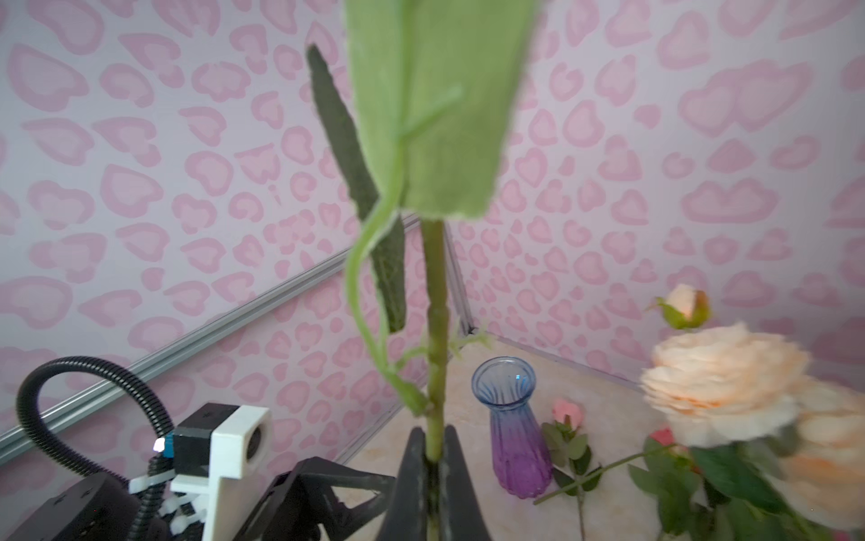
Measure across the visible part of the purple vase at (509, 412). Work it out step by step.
Physical size ≈ 22.8 cm
Edges: (499, 357), (525, 497)
Size in pixels = √((525 - 499)² + (497 - 357)²) = 142 px
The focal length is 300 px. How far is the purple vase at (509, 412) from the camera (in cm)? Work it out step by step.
Distance = focal length · physical size / size in pixels = 300 · 22.8 / 142 = 48.2 cm
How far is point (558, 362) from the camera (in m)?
0.767
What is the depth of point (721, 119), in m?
0.414
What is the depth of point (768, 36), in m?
0.359
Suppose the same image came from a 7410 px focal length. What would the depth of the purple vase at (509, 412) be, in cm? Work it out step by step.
Distance = focal length · physical size / size in pixels = 7410 · 22.8 / 142 = 1189.8 cm
